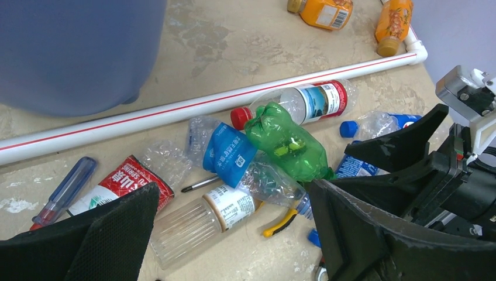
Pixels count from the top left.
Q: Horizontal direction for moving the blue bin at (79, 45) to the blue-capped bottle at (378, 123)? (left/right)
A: right
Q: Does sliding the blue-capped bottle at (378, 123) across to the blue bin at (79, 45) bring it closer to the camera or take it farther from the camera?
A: closer
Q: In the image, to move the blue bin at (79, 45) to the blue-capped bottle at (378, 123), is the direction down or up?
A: down
